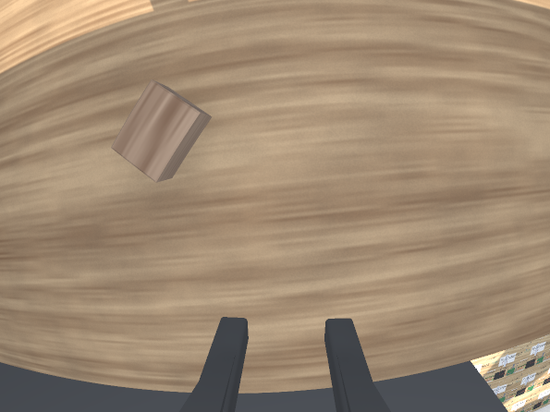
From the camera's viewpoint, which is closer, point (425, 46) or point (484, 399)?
point (425, 46)

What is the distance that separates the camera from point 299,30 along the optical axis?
13.4 cm

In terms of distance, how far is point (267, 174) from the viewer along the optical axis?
14.7cm

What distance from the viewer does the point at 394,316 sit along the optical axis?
0.157 m

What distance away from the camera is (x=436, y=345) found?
6.27 inches

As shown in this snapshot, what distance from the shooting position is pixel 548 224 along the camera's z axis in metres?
0.143

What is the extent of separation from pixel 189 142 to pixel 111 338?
0.430 ft

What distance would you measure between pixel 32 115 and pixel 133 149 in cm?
9.1

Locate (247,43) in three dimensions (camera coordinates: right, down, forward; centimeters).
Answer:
(-1.3, -7.6, 13.7)

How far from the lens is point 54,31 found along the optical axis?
13.8 cm

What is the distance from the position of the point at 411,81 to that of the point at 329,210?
7.4 centimetres

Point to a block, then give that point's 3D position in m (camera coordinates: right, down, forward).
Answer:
[160,131], at (-0.048, -0.031, 0.125)

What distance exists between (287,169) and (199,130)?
44mm

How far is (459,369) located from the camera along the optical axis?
1.831ft

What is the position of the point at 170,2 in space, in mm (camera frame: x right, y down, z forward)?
(-54, -103, 134)

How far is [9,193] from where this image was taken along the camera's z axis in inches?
6.19
